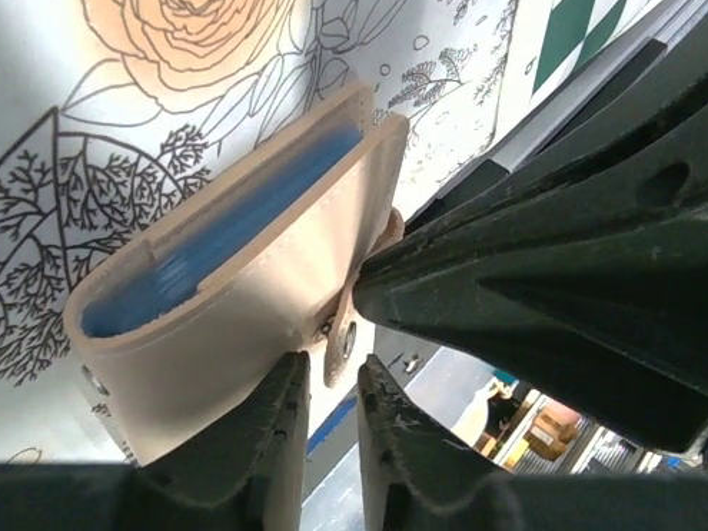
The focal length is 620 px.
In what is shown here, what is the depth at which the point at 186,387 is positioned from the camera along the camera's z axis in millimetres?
115

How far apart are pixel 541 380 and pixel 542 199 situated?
4.3 centimetres

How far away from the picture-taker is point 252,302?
11.5 centimetres

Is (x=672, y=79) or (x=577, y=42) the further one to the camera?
(x=577, y=42)

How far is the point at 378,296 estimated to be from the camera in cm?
14.5

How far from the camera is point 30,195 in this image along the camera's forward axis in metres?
0.079

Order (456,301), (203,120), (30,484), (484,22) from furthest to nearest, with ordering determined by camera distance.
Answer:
(484,22)
(456,301)
(203,120)
(30,484)

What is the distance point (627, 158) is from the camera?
0.362 feet

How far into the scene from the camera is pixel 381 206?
0.459 feet

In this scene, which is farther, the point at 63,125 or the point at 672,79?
the point at 672,79

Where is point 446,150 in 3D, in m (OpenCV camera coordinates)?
(0.029, -0.036, 0.194)

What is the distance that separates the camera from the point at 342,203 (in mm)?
123

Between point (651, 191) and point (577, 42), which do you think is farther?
point (577, 42)

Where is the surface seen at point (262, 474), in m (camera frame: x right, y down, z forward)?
(-0.011, 0.026, 0.075)

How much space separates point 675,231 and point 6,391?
10.9 cm

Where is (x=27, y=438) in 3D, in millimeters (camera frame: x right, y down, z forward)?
(-58, 31, 105)

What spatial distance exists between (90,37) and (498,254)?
7.9 cm

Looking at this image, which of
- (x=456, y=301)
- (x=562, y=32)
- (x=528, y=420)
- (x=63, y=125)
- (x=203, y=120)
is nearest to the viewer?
(x=63, y=125)

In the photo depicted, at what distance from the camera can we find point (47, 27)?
6.9cm

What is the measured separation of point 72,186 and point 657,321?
0.104 m

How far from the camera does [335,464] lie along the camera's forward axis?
302 mm

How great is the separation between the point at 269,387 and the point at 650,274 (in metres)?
0.072
